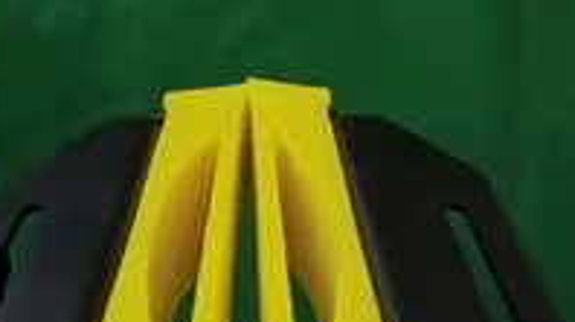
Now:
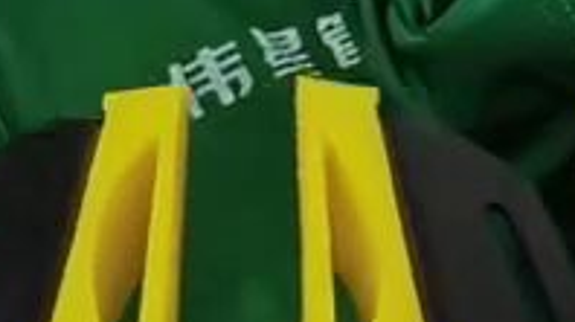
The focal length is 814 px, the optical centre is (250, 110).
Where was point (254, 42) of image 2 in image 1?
out of view
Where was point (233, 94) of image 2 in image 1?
out of view
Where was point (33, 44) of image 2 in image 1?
out of view
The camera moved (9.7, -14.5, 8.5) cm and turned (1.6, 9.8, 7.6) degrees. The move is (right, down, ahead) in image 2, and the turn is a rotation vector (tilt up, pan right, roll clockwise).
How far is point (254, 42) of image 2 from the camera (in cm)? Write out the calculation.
In image 1: out of view, so can't triangulate
Depth by eye: about 32.4 cm
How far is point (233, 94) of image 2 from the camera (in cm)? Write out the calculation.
In image 1: out of view, so can't triangulate
Depth by eye: about 31.5 cm
